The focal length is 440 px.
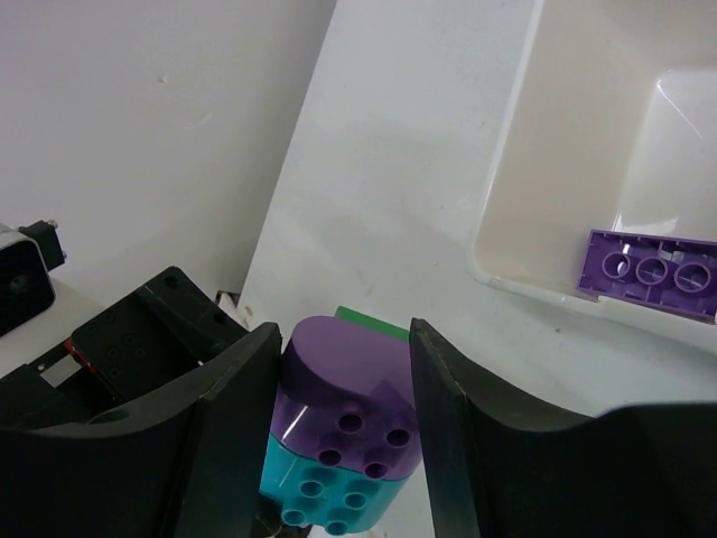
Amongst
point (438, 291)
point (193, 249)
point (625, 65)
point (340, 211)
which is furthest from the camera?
point (193, 249)

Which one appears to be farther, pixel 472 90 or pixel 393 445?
pixel 472 90

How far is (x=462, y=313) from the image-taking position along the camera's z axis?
0.314m

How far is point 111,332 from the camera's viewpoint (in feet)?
0.699

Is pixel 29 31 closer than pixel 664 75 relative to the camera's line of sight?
No

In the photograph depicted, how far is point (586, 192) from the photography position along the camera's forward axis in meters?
0.224

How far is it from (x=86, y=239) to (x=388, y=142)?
443 millimetres

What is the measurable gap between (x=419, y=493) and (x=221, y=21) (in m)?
0.595

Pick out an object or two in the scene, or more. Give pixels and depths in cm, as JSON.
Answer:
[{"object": "teal brick", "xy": [326, 493], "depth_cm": 14.8}, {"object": "purple brick", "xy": [348, 392], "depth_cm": 13.2}]

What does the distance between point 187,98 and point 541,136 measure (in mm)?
528

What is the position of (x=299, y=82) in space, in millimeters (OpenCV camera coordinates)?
(-90, -281, 653)

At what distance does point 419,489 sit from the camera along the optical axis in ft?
1.040

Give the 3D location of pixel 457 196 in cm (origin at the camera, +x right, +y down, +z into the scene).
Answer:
(7.4, -5.7, 33.6)

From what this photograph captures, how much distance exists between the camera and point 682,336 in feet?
0.411

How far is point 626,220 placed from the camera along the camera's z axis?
23.2cm

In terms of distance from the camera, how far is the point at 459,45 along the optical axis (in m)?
0.363

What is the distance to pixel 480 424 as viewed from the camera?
0.065 m

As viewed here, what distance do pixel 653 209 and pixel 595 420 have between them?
9.02 inches
